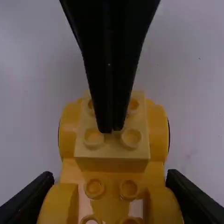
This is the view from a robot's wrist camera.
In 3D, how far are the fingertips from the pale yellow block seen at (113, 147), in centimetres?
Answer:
3.2
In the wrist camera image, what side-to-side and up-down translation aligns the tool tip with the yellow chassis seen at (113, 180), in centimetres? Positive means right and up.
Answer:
[0.0, 1.1]
